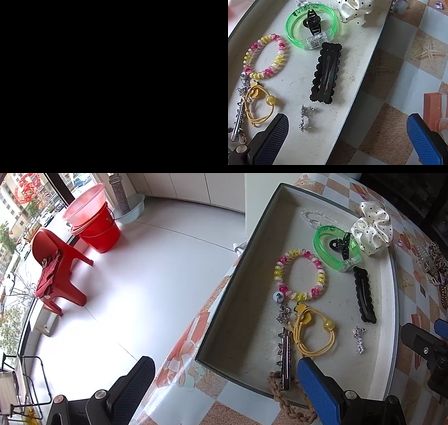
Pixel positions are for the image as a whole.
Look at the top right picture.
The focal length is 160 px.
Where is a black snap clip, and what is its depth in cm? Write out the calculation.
Location: (325, 77)
Edge pixels: (316, 70), (337, 74)
Apparent size = sqrt((337 - 316)^2 + (74 - 70)^2) = 21 px
Actual size: about 2.7 cm
Depth = focal length * actual size / apparent size = 160 * 2.7 / 21 = 20.6 cm
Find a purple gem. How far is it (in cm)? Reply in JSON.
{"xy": [439, 6], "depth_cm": 24.7}
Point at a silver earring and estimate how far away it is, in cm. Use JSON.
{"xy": [305, 118], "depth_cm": 18.6}
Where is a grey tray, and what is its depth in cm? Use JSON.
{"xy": [355, 62], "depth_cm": 21.1}
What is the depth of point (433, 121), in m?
0.18
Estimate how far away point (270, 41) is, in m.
0.22
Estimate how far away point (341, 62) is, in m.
0.21
